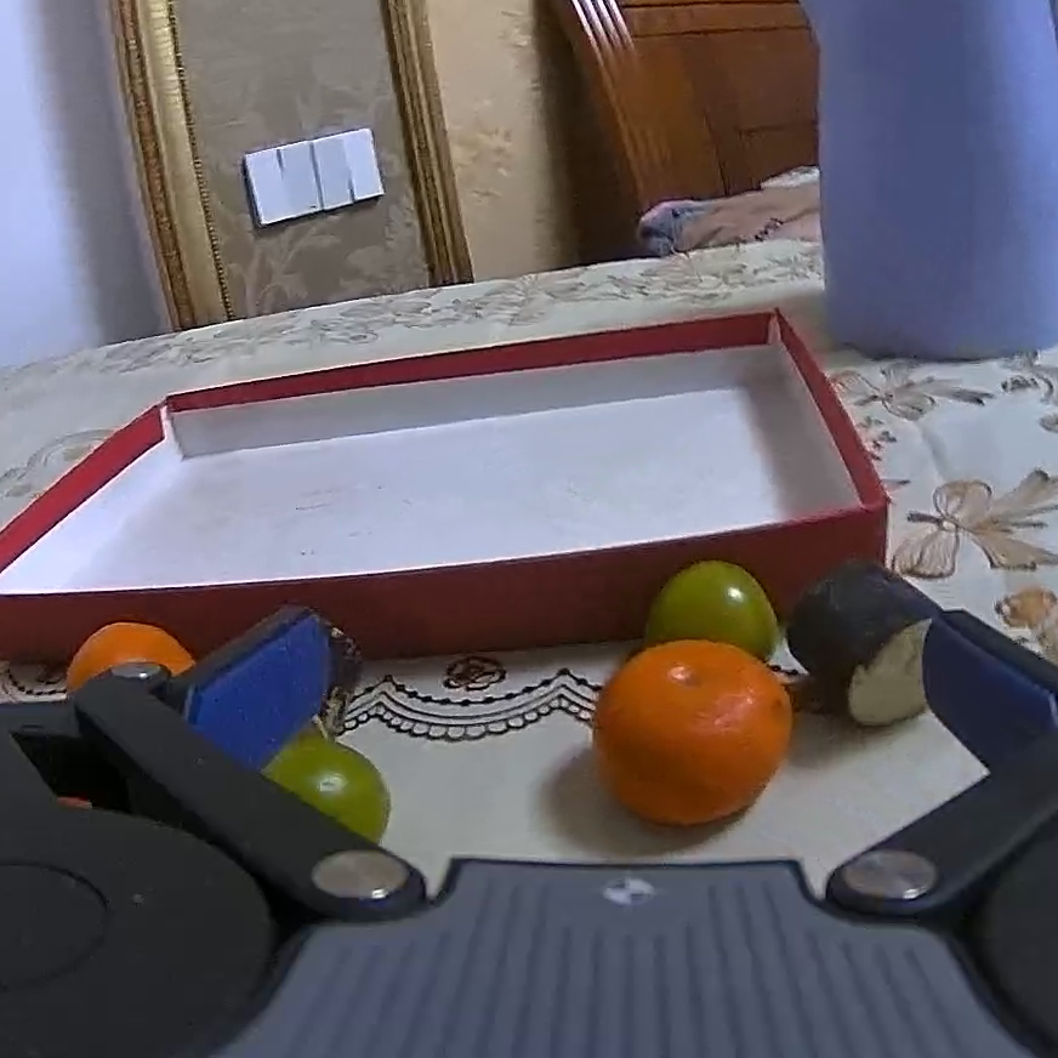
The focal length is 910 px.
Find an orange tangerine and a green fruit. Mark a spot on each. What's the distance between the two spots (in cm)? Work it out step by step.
Orange tangerine: at (693, 749), depth ≈ 17.8 cm
Green fruit: at (710, 609), depth ≈ 22.1 cm
Gap across the image ≈ 2.1 cm
Depth gap = 22.1 - 17.8 = 4.3 cm
Total distance = √(gap across the image² + depth gap²) = √(2.1² + 4.3²) = 4.8 cm
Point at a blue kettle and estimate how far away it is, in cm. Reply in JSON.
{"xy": [953, 124], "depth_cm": 40.5}
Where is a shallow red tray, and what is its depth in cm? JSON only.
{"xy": [434, 597], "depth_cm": 24.6}
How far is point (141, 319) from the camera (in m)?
1.034
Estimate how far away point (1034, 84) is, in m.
0.399
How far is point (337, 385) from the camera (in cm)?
43.1
